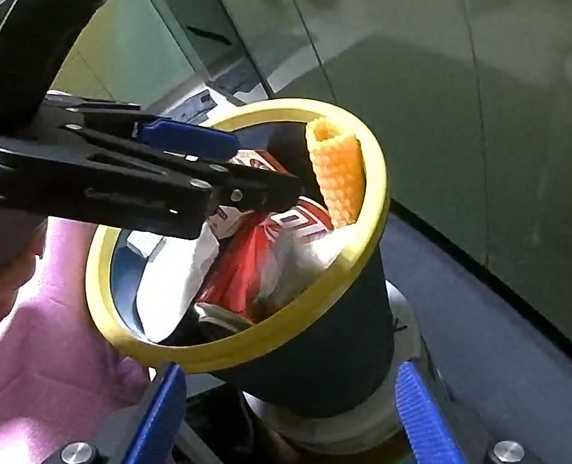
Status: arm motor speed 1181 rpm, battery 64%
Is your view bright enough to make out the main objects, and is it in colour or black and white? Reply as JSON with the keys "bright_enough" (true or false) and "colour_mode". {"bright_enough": true, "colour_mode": "colour"}
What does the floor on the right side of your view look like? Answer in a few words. Plain, dark grey floor
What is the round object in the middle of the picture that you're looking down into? It is a dark bin with a yellow rim, holding what looks like rubbish.
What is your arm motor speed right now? My arm motor speed is 1181 rpm.
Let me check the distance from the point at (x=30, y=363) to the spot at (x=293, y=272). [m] 0.166 m
